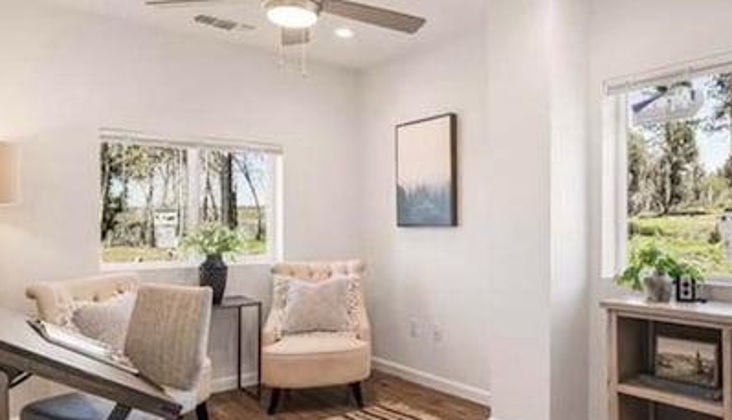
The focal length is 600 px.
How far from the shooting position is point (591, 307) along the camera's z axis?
3.35 metres

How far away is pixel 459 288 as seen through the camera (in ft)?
14.5

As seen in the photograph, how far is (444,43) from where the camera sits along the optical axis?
4.49 m

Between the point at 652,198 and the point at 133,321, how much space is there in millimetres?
2847

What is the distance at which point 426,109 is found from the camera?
4.70 m

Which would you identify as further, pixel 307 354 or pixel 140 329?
pixel 307 354

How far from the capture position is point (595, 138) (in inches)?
131

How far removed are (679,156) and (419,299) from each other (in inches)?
93.0

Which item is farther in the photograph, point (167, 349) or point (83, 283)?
point (83, 283)

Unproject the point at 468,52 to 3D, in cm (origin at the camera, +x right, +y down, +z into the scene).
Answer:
(76, -116, 429)

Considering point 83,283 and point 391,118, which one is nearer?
point 83,283

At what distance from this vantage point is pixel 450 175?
4441 mm

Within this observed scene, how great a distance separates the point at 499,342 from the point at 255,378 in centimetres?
219

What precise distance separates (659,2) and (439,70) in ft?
6.07

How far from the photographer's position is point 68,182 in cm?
410

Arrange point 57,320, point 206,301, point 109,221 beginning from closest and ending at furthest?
point 206,301 < point 57,320 < point 109,221

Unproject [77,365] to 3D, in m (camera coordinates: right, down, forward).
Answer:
(-0.73, 0.40, 1.65)

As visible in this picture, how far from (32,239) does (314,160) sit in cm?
213

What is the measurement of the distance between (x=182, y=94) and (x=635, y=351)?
11.6 feet

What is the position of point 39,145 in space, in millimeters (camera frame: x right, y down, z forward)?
(-2027, -410, 4001)

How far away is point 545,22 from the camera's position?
10.5 ft

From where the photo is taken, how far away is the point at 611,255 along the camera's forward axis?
335cm

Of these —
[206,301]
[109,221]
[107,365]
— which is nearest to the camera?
[107,365]
